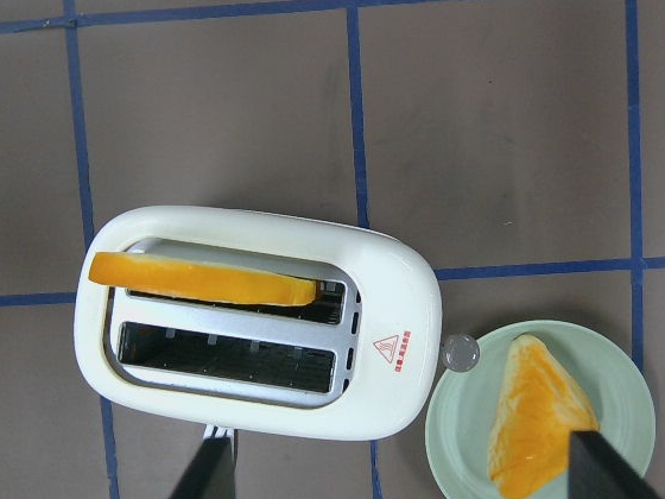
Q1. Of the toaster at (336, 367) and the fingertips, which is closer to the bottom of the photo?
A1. The fingertips are nearer the bottom of the photo than the toaster at (336, 367).

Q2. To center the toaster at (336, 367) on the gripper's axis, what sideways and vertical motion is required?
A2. Shift 1.0 in to the left and 1.4 in down.

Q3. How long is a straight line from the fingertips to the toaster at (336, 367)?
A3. It's 6.9 in.

